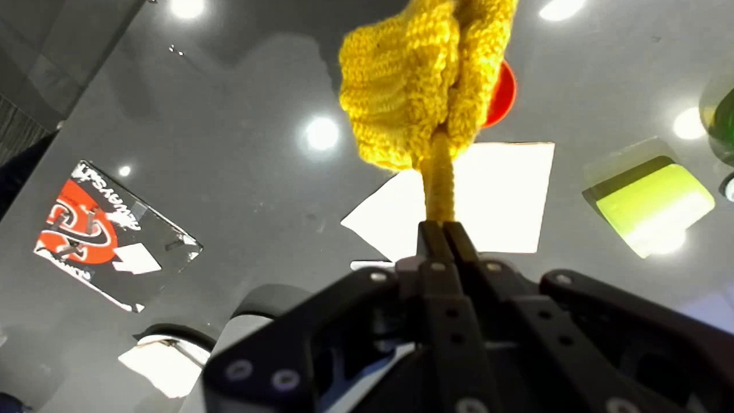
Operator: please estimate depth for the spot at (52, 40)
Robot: ~1.481 m
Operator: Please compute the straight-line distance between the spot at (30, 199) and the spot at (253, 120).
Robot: ~0.466 m
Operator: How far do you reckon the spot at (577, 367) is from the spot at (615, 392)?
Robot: ~0.008 m
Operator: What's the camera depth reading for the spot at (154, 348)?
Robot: ~0.861 m
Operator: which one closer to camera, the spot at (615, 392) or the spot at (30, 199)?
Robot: the spot at (615, 392)
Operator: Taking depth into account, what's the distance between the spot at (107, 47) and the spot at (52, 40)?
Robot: ~0.206 m
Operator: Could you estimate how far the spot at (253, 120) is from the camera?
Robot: ~0.529 m
